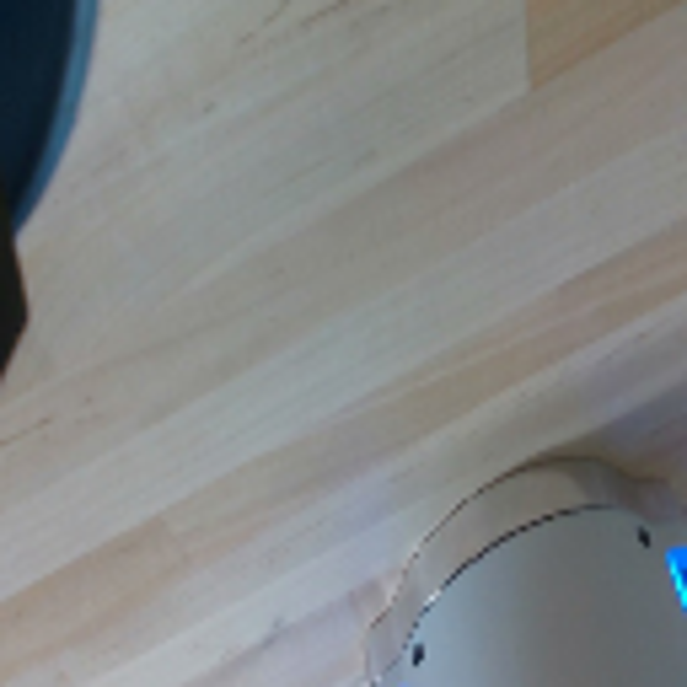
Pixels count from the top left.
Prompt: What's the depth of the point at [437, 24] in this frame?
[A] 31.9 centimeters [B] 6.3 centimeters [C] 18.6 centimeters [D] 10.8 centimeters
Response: C

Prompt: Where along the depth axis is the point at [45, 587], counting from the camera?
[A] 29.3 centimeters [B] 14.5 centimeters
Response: A

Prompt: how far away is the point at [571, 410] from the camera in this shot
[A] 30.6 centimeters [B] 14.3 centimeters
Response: A

